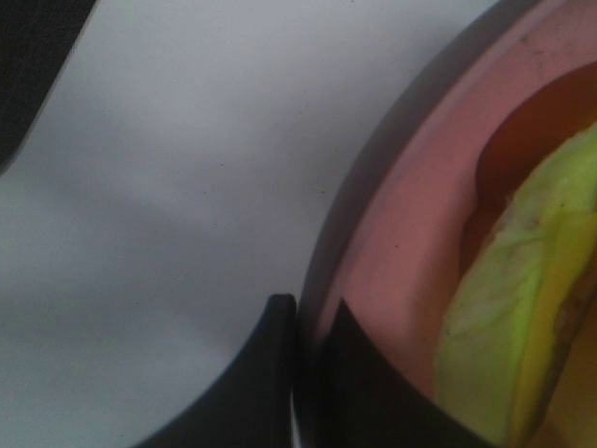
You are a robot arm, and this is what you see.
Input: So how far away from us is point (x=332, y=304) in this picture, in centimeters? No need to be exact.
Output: 10 centimeters
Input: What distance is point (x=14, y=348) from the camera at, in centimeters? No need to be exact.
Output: 22 centimeters
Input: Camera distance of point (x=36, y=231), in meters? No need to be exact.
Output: 0.20 meters
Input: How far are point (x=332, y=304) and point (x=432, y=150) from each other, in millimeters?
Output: 44 millimeters
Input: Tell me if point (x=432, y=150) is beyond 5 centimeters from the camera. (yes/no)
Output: yes
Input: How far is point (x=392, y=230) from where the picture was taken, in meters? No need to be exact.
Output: 0.12 meters
